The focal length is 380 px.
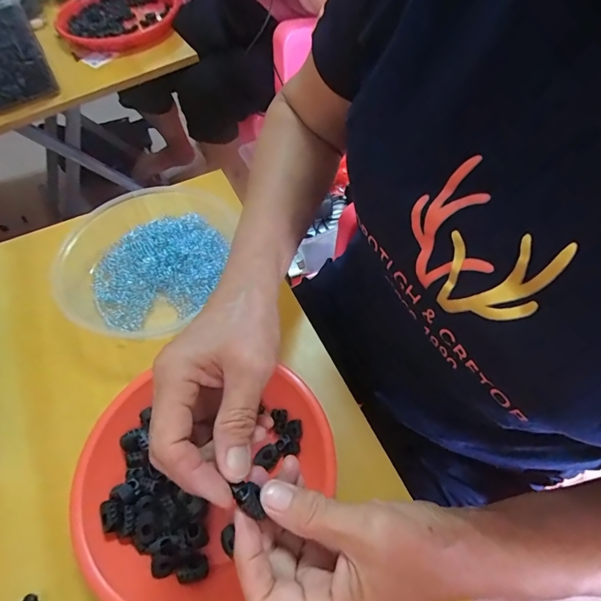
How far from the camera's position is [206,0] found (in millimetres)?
837

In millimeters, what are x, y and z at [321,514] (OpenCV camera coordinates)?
(11, 114, 204)

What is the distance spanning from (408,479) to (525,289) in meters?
0.28

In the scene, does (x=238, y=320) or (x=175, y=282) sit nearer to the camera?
(x=238, y=320)

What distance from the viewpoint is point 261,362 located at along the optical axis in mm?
221

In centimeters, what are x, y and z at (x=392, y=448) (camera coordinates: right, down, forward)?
(9.6, 15.4, 39.6)

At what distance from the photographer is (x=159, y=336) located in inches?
15.14

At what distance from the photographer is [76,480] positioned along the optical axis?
299mm

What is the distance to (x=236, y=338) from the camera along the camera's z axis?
0.728 ft

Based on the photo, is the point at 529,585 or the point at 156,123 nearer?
the point at 529,585

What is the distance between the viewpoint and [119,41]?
28.44 inches

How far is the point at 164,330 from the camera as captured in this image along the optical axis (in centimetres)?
38.9

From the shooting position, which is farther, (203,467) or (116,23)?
(116,23)

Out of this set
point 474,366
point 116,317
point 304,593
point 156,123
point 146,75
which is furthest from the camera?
point 156,123

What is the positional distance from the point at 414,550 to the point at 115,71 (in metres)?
0.84

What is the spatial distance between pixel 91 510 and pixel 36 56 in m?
0.72

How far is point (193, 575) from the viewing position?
273 millimetres

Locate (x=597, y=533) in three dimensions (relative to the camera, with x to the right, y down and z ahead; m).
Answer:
(0.171, 0.135, 0.216)

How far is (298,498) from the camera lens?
21.4cm

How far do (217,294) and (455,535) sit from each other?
0.19m

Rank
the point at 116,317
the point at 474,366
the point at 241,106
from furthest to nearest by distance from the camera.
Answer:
1. the point at 241,106
2. the point at 116,317
3. the point at 474,366

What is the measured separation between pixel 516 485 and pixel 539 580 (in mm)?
232
